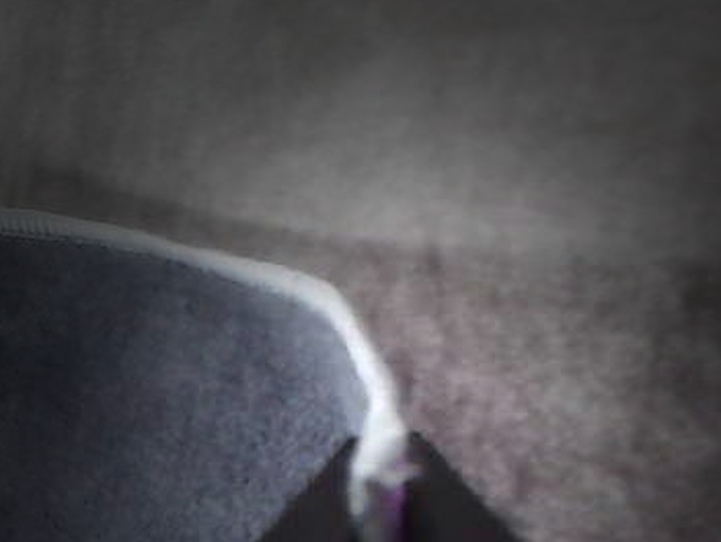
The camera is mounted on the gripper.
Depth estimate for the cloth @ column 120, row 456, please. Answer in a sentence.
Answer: The cloth @ column 120, row 456 sits about 210 millimeters away.
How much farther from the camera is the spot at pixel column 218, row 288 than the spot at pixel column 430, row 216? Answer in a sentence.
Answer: The gap is 37 millimeters.
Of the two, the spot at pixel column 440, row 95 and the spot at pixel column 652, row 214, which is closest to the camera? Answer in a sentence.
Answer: Pretty sure it's the spot at pixel column 652, row 214.
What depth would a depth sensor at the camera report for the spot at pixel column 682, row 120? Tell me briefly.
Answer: 115 millimeters, roughly.
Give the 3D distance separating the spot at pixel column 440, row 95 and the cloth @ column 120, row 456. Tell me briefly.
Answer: approx 114 millimeters
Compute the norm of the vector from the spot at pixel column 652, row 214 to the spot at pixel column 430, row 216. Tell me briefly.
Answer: Best guess: 39 millimeters.
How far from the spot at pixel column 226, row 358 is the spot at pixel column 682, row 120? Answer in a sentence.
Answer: I get 102 millimeters.
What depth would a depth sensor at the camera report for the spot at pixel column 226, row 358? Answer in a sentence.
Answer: I'd say 183 millimeters.
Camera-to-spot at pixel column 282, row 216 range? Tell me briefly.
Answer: 177 millimeters.
